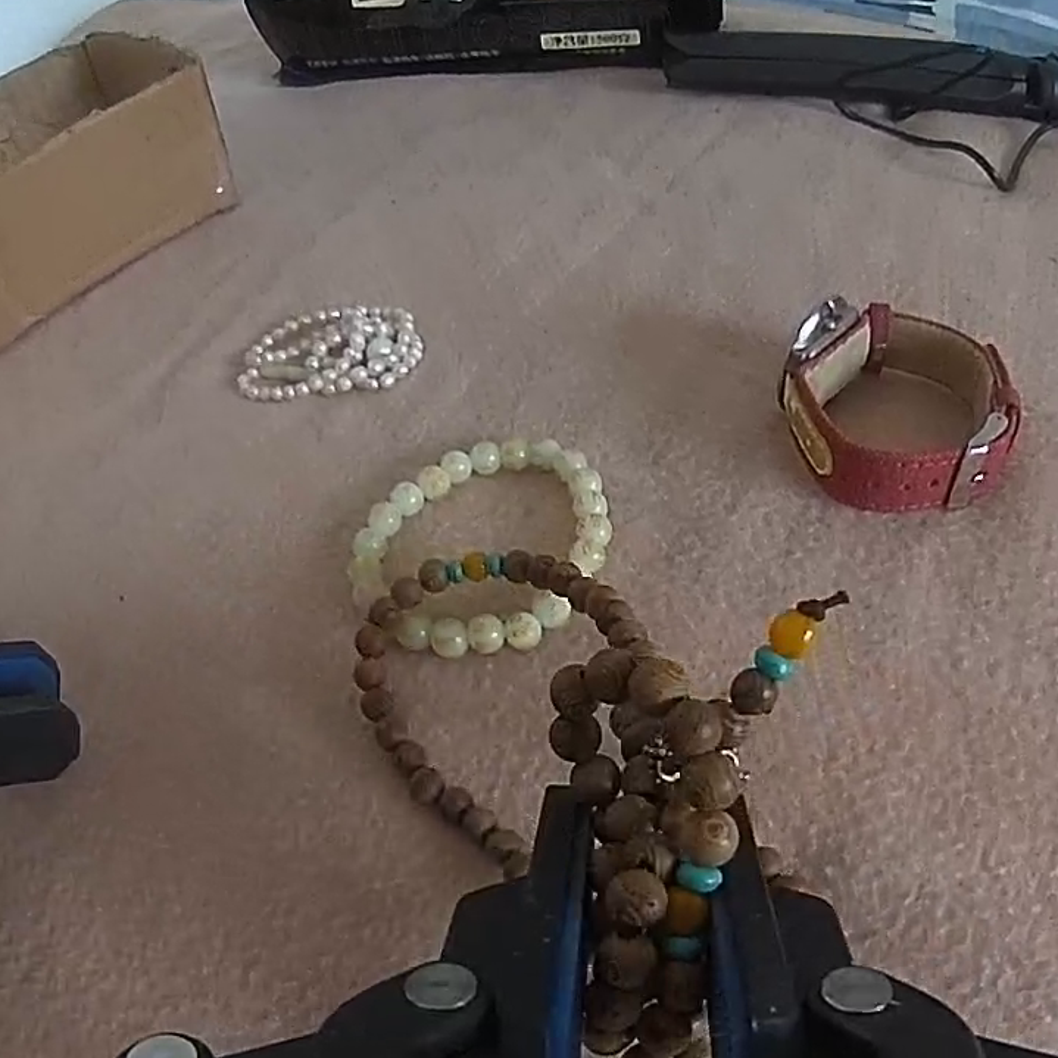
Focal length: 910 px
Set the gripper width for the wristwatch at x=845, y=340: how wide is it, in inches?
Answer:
A gripper closing on the wristwatch at x=845, y=340 needs an opening of about 2.2 in.
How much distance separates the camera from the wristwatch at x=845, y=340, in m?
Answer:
The camera sees the wristwatch at x=845, y=340 at a depth of 0.213 m.
